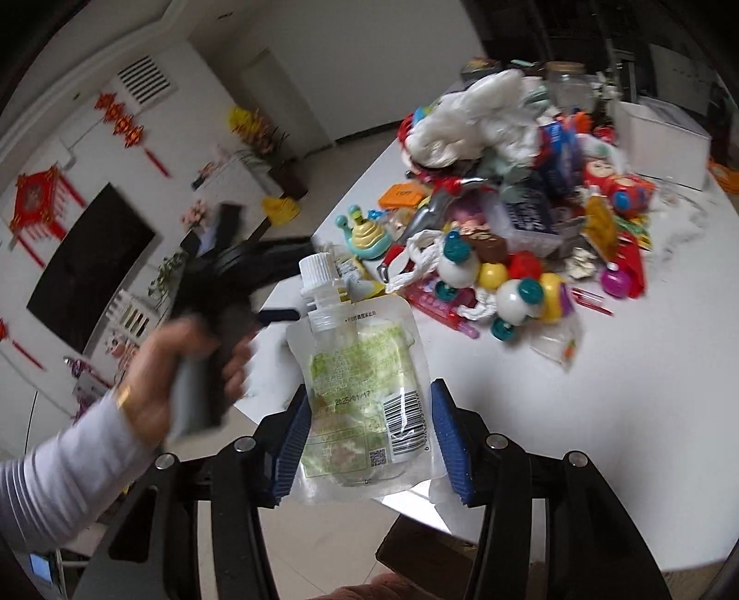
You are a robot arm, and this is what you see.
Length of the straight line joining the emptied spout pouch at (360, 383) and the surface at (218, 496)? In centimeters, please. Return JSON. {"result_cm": 8.7}
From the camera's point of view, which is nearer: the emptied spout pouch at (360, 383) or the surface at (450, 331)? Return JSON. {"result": "emptied spout pouch at (360, 383)"}
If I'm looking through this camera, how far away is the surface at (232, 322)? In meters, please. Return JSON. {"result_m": 0.226}
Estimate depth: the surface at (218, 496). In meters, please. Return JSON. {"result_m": 0.051}
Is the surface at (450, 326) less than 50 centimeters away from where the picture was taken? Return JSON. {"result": true}
